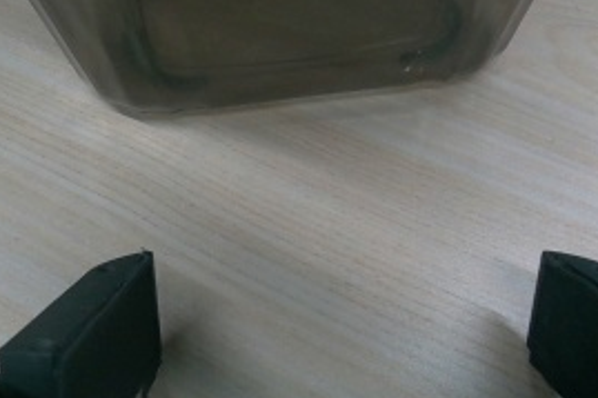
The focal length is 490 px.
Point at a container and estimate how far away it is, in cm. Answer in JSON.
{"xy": [276, 45], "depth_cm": 11.8}
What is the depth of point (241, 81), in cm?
12.7
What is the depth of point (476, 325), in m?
0.105
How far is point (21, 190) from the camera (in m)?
0.125
